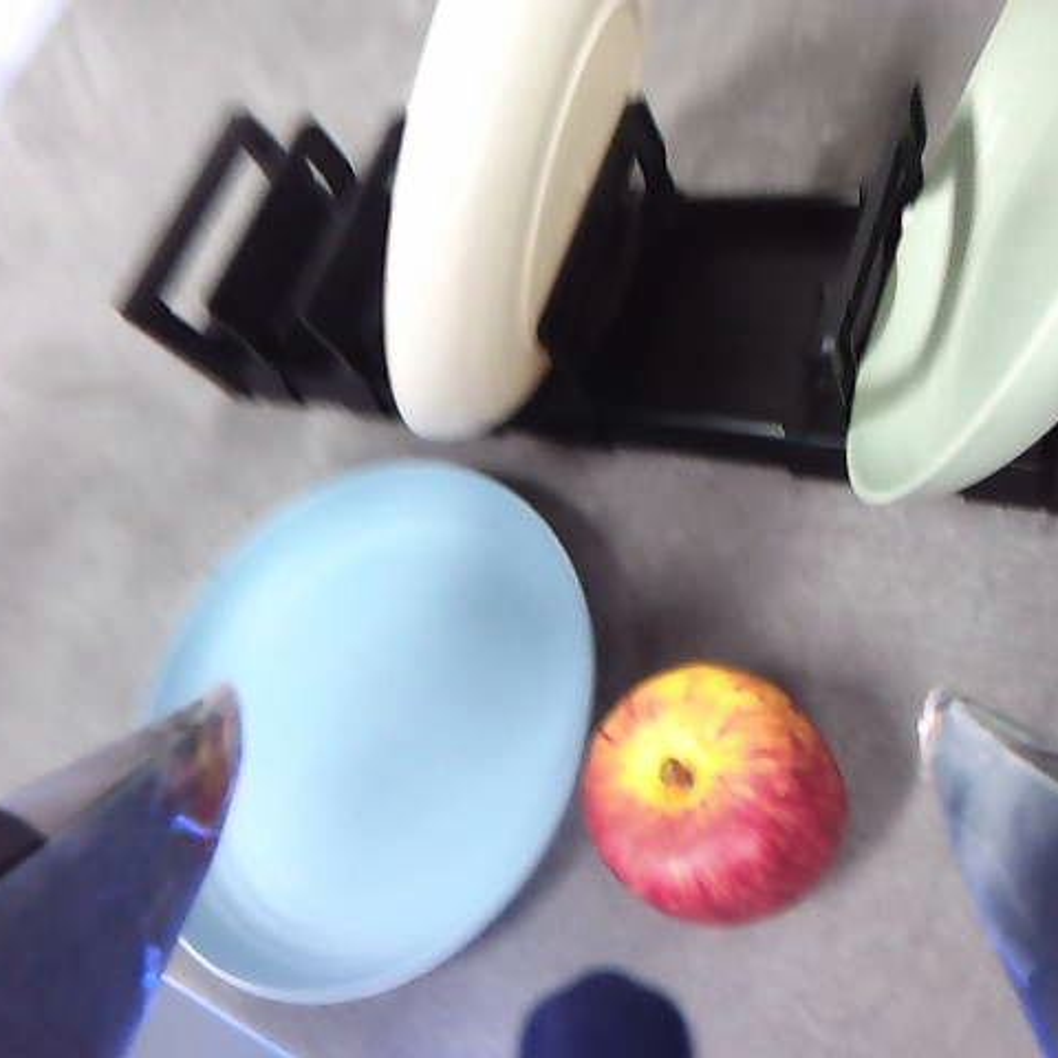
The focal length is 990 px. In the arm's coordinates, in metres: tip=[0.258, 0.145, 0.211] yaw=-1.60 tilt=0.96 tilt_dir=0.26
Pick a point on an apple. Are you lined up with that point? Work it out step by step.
Apple: at (713, 783)
Where the gripper would land if lowered straight down: (842, 941)
Error right in the picture ≈ -0.020 m
Error up in the picture ≈ 0.031 m
Picture right, in the arm's axes = (cos(yaw), sin(yaw)) = (cos(-1.60), sin(-1.60)) = (-0.029, -1.000)
Picture up, in the arm's axes = (-sin(yaw), cos(yaw)) = (1.000, -0.029)
Move = error right × picture right + error up × picture up = -0.020 × (-0.029, -1.000) + 0.031 × (1.000, -0.029) = (0.032, 0.019) m
Target = tip + move = (0.258, 0.145) + (0.032, 0.019) = (0.290, 0.164) m
Length of the move = √(0.032² + 0.019²) = 0.037 m
Lined up (within 0.02 m)? 0.037 ≥ 0.02, so no
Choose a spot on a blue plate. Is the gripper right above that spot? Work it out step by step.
Blue plate: at (400, 629)
Where the gripper would land if lowered straight down: (842, 941)
Error right in the picture ≈ -0.163 m
Error up in the picture ≈ 0.125 m
Picture right, in the arm's axes = (cos(yaw), sin(yaw)) = (cos(-1.60), sin(-1.60)) = (-0.029, -1.000)
Picture up, in the arm's axes = (-sin(yaw), cos(yaw)) = (1.000, -0.029)
Move = error right × picture right + error up × picture up = -0.163 × (-0.029, -1.000) + 0.125 × (1.000, -0.029) = (0.130, 0.159) m
Target = tip + move = (0.258, 0.145) + (0.130, 0.159) = (0.388, 0.304) m
Length of the move = √(0.130² + 0.159²) = 0.205 m
Lined up (within 0.02 m)? 0.205 ≥ 0.02, so no
